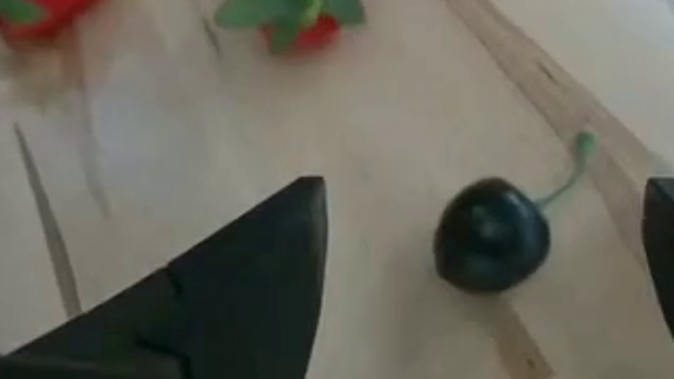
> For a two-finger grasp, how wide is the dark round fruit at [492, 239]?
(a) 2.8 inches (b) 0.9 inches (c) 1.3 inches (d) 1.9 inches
b
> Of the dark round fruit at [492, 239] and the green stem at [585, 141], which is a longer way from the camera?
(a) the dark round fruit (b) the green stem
b
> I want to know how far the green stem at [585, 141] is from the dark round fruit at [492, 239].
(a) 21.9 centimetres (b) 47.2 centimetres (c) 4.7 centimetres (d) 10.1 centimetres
c
